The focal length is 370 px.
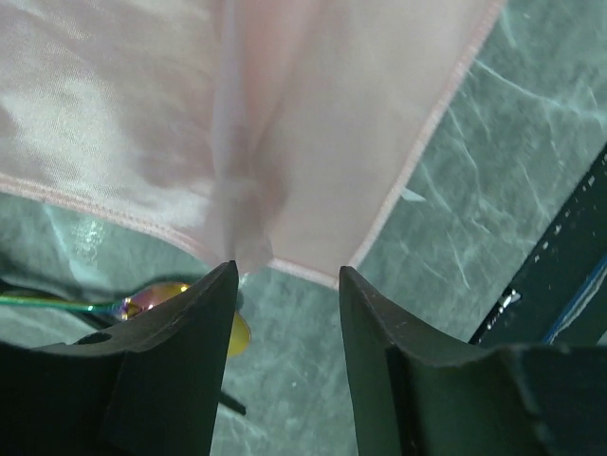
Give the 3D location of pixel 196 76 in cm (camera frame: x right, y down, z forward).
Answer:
(-4.9, -7.1, 17.1)

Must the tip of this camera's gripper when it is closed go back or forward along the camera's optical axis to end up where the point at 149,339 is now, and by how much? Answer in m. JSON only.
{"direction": "back", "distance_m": 0.075}

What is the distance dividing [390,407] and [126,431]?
46 millimetres

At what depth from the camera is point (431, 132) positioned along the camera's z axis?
211 mm

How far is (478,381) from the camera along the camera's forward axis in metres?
0.039

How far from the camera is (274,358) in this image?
241 mm

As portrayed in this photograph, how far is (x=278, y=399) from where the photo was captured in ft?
0.837

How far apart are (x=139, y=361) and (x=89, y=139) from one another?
143mm

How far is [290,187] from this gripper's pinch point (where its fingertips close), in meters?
0.066

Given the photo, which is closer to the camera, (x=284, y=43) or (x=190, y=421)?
(x=190, y=421)

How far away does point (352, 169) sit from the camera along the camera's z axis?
20.7 centimetres

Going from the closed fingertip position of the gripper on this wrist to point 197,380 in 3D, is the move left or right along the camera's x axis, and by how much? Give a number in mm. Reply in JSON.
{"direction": "left", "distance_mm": 21}

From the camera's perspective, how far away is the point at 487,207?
0.787 ft

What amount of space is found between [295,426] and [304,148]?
7.83 inches

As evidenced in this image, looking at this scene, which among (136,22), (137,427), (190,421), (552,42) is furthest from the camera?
(552,42)

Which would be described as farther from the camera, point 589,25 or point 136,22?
point 589,25

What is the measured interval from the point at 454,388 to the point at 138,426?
5.5cm

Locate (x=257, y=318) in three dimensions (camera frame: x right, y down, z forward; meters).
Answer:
(-0.027, 0.054, 0.227)

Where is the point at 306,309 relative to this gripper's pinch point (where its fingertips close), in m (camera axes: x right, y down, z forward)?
(0.009, 0.032, 0.084)

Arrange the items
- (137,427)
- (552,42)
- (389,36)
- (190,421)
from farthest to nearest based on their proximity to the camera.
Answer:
(552,42), (389,36), (190,421), (137,427)

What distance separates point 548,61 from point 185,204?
22.1cm

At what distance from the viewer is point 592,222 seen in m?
0.266

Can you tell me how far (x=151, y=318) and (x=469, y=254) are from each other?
22.0cm

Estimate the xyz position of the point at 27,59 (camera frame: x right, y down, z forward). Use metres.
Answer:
(-0.114, -0.071, 0.153)

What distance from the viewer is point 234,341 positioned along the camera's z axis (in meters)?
0.202

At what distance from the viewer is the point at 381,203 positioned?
8.63 inches

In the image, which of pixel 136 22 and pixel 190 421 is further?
pixel 136 22
